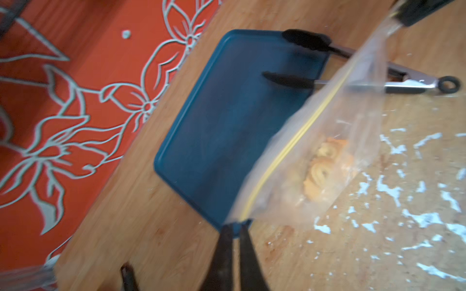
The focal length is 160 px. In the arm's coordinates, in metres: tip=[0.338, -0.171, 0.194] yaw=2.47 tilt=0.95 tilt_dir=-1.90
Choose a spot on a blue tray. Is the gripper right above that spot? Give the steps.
Blue tray: at (237, 108)
Going straight down, the gripper lands at: (286, 221)
Error right in the picture ≈ -0.074 m
Error up in the picture ≈ 0.201 m
Picture right, in the arm's axes = (cos(yaw), sin(yaw)) = (cos(2.47), sin(2.47)) = (-0.783, 0.622)
Picture up, in the arm's axes = (-sin(yaw), cos(yaw)) = (-0.622, -0.783)
Move = error right × picture right + error up × picture up = -0.074 × (-0.783, 0.622) + 0.201 × (-0.622, -0.783) = (-0.067, -0.203) m
Target = tip + move = (0.338, -0.171) + (-0.067, -0.203) = (0.271, -0.374) m
Distance to move = √((-0.067)² + (-0.203)²) = 0.214 m
Lined up (within 0.02 m)? 0.214 ≥ 0.02, so no
